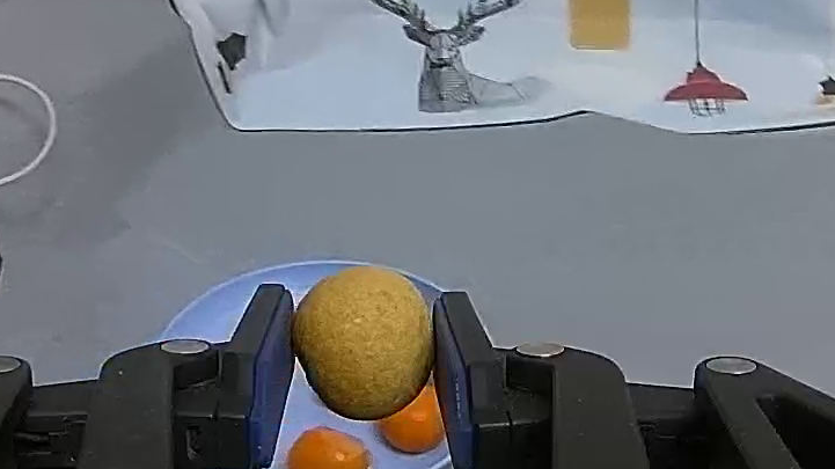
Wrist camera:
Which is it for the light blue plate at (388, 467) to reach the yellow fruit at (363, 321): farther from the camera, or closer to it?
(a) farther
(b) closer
(b) closer
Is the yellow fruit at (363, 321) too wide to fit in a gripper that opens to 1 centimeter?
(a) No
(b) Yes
(b) Yes
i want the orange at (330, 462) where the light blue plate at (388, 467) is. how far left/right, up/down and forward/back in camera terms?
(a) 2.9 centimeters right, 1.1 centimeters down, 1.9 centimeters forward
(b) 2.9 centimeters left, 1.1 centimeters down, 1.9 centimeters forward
(a) 2.9 centimeters right, 1.1 centimeters down, 1.9 centimeters forward
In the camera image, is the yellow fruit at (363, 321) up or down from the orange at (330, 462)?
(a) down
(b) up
(b) up
